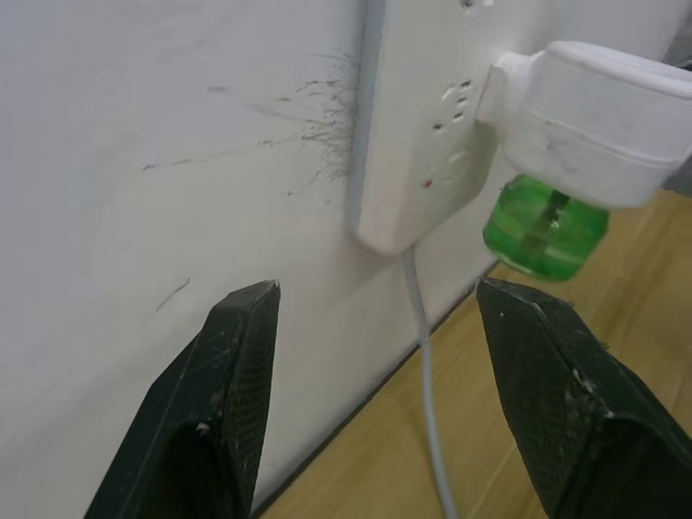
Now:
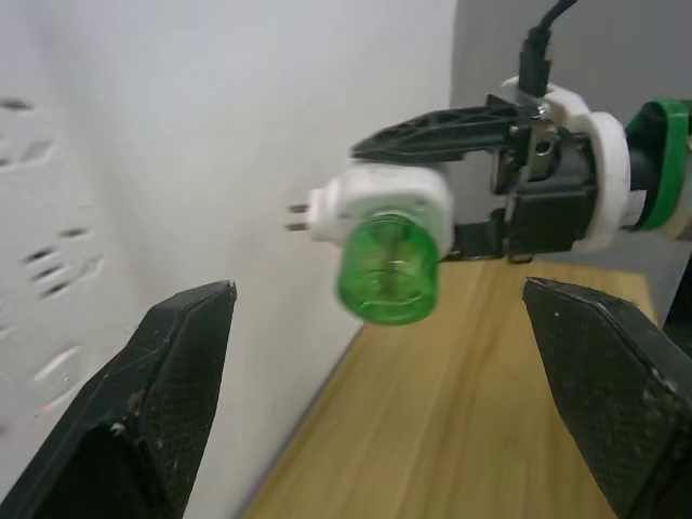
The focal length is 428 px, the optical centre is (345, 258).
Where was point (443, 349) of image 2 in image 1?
[594, 265]
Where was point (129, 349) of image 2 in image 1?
on the gripper
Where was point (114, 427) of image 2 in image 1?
on the gripper
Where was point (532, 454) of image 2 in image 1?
[670, 367]
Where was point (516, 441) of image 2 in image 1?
[656, 353]
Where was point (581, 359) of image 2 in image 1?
on the gripper
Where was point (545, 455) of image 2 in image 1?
[683, 371]
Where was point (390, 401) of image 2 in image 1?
hidden
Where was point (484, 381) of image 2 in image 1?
[632, 300]
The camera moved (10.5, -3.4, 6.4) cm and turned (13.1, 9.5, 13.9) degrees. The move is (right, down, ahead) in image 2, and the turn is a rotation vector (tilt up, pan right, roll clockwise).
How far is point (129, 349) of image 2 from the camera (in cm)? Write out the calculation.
Match in image 1: it moves with the camera, so can't triangulate
Estimated depth ~ 6.8 cm
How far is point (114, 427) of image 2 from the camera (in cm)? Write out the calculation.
Match in image 1: it moves with the camera, so can't triangulate
Estimated depth ~ 5.6 cm
